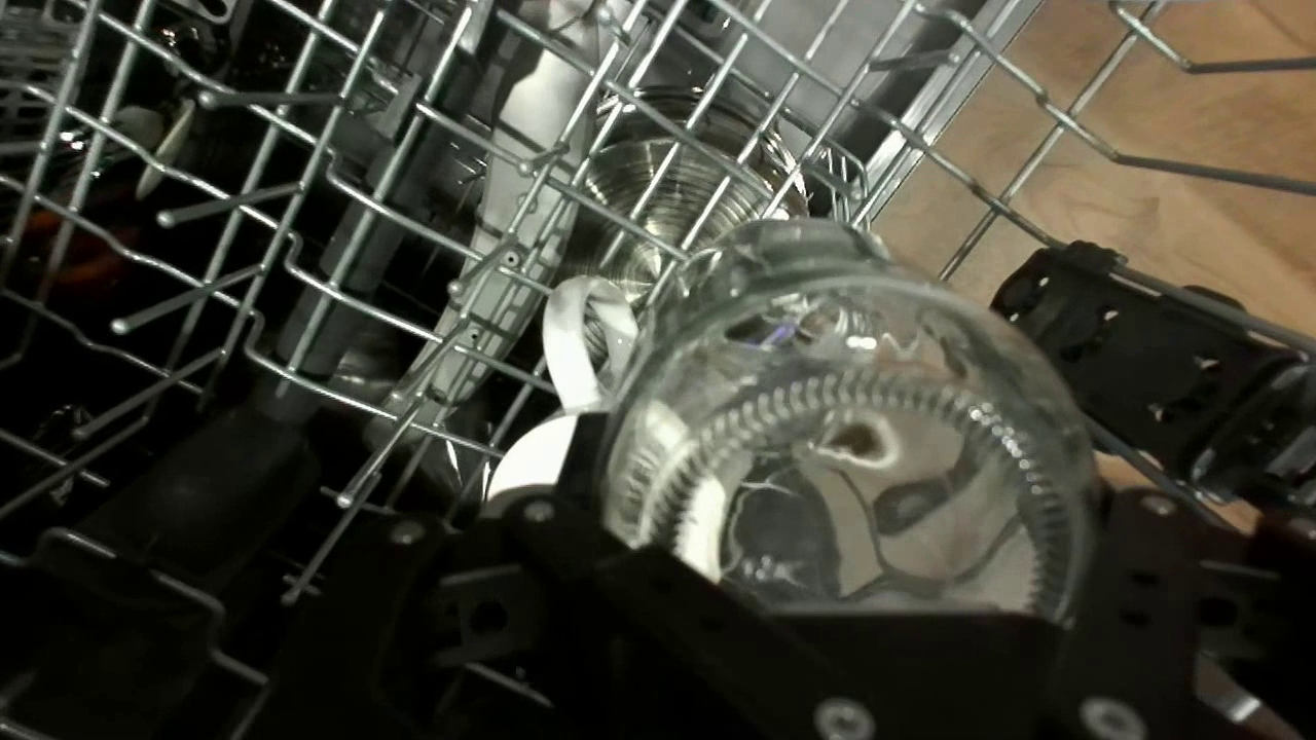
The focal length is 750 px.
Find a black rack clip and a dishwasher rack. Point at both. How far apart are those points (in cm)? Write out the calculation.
Black rack clip: pixel (1190, 386), depth ≈ 21.9 cm
Dishwasher rack: pixel (358, 78), depth ≈ 29.6 cm
Gap in the image plane ≈ 29.7 cm
Depth gap = 29.6 - 21.9 = 7.7 cm
Distance = √(gap in the image plane² + depth gap²) = √(29.7² + 7.7²) = 30.7 cm
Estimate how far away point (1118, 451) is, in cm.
22.9
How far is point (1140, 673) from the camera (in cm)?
7.5
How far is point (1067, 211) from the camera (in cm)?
91.0
